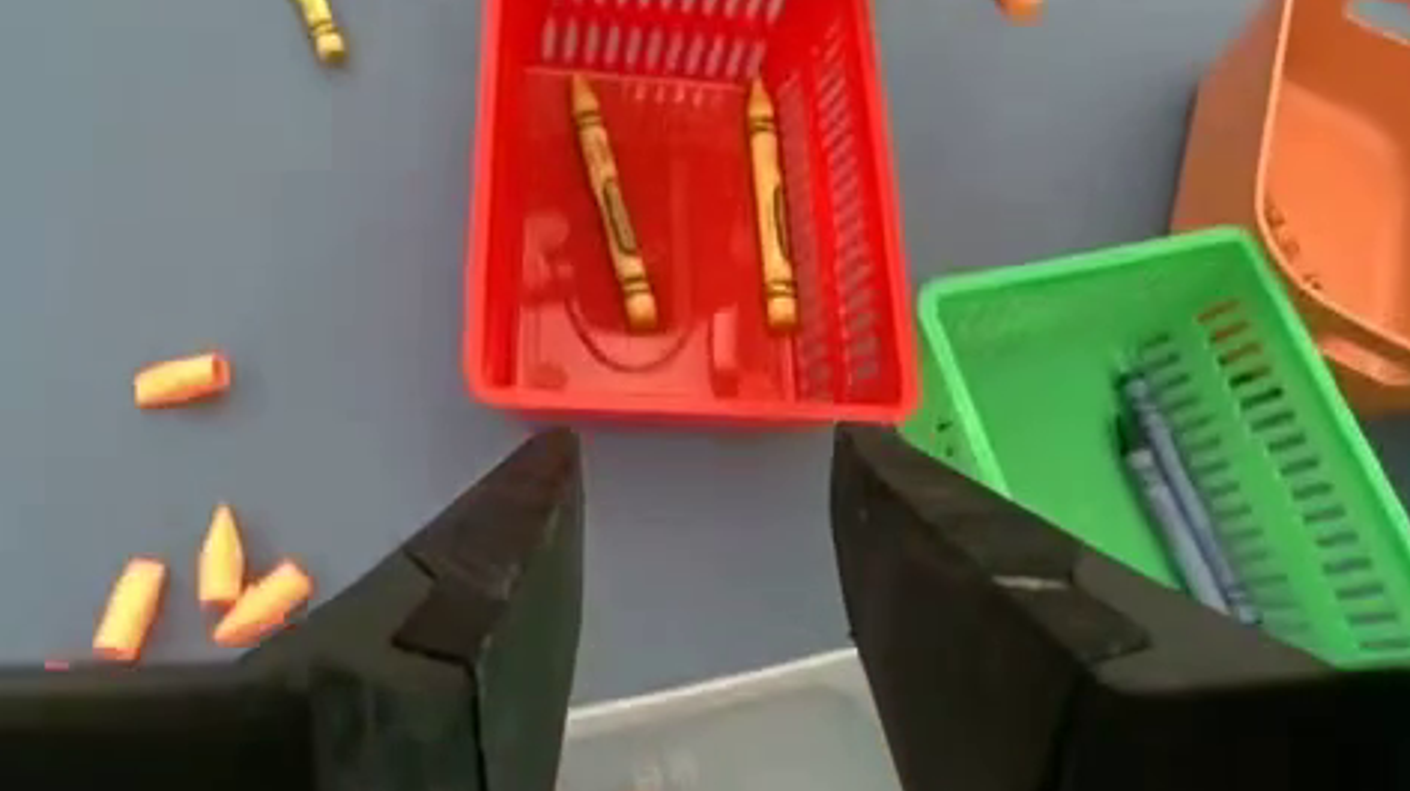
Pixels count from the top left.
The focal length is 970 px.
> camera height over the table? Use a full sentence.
The lens's height over the table is 0.272 m.
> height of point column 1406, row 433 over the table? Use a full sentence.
Relative to the table, the height of point column 1406, row 433 is 0.000 m.
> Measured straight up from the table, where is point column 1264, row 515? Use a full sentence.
Measured up from the table, point column 1264, row 515 is at 0.025 m.
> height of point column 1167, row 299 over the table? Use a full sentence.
Measured up from the table, point column 1167, row 299 is at 0.034 m.
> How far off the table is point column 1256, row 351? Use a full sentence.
Point column 1256, row 351 is 0.045 m above the table.
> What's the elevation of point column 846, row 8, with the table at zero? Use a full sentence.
Point column 846, row 8 is 0.053 m above the table.
